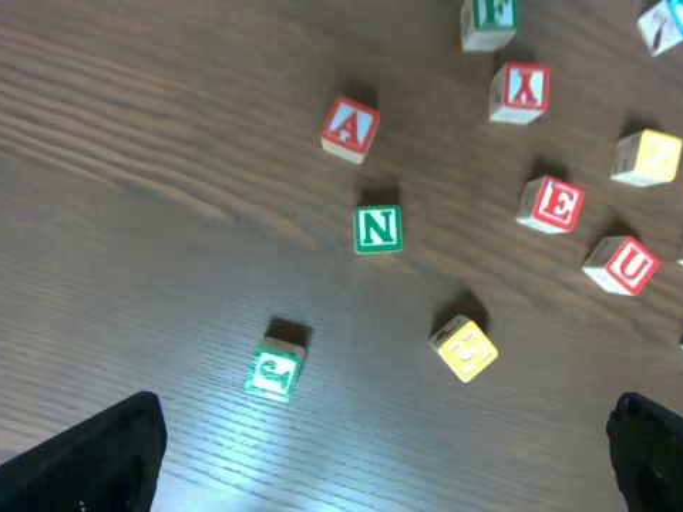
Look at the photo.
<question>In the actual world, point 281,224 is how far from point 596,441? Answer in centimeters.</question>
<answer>Roughly 28.0 cm.</answer>
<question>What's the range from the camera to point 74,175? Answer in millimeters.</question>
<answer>Roughly 323 mm.</answer>
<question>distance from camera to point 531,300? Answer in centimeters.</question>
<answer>Roughly 32.4 cm.</answer>
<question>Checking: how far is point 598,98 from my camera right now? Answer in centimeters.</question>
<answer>Roughly 32.2 cm.</answer>
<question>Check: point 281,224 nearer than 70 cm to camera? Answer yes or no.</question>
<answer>Yes.</answer>
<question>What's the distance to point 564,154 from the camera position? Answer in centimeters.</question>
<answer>Roughly 32.2 cm.</answer>
